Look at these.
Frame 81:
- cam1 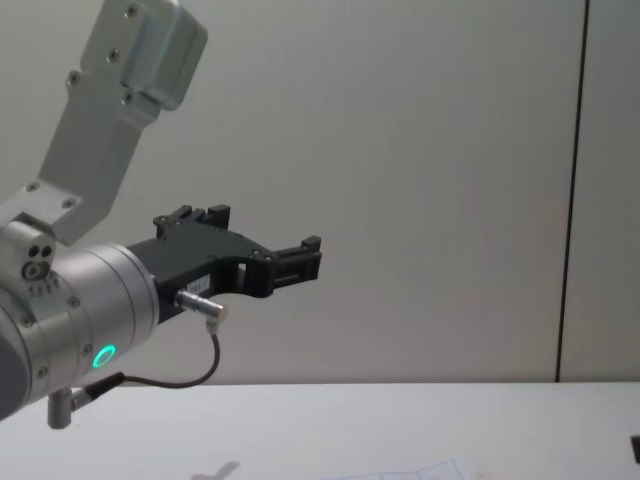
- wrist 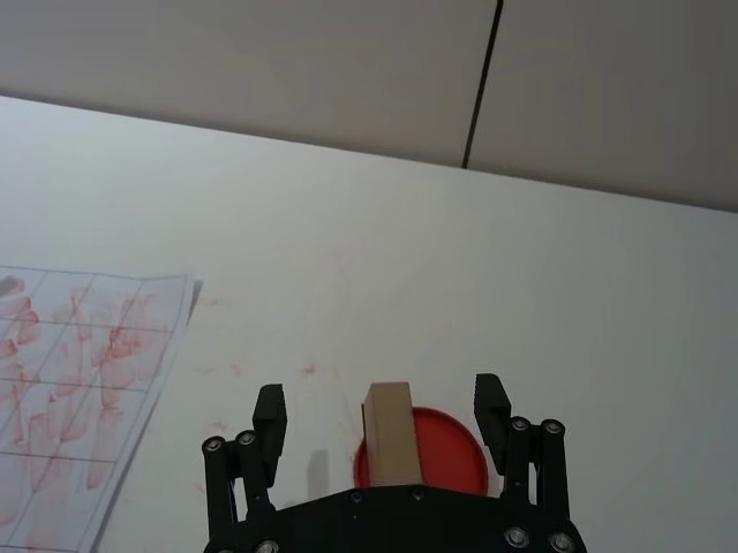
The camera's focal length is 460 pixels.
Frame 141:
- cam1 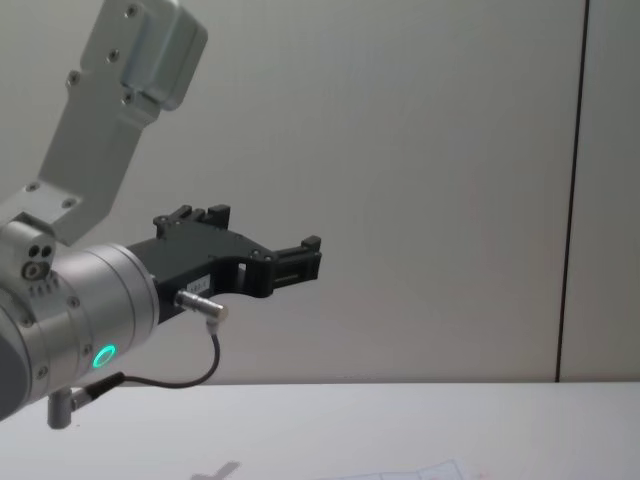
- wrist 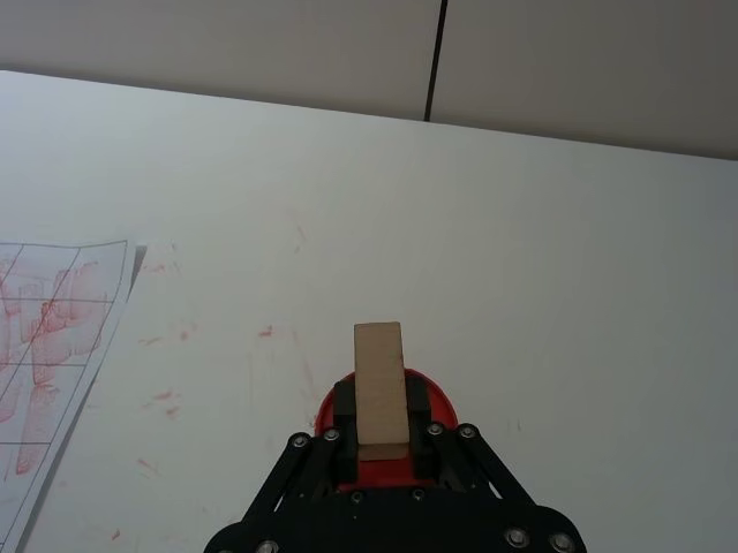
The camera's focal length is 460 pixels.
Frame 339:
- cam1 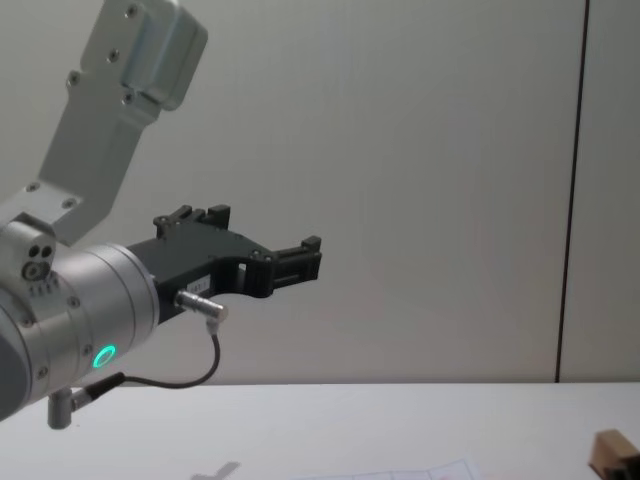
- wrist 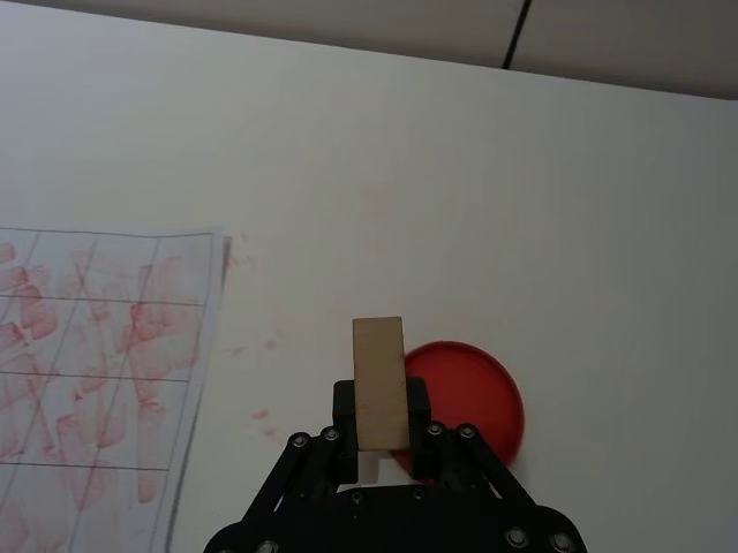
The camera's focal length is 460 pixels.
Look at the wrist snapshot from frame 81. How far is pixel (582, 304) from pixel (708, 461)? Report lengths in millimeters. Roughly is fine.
~112 mm.
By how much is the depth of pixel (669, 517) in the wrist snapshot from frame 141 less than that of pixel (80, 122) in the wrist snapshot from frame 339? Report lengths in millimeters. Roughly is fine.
81 mm.
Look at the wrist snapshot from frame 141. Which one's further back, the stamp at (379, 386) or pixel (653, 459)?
Pixel (653, 459).
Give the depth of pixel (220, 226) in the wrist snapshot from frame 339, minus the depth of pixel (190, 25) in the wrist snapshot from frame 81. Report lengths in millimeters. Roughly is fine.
-120 mm.
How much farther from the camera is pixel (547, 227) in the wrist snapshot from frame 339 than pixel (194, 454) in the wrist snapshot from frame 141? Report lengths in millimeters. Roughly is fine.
61 mm.
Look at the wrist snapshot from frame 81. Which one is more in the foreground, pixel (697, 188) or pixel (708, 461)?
Pixel (708, 461).
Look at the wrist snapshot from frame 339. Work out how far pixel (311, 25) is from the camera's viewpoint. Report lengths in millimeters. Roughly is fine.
~336 mm.
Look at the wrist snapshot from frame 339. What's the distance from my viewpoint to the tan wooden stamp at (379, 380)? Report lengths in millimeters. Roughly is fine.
~163 mm.
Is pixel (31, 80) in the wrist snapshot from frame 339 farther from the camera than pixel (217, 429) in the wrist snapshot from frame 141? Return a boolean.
True
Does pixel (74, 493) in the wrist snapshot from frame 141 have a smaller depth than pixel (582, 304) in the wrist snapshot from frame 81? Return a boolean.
True
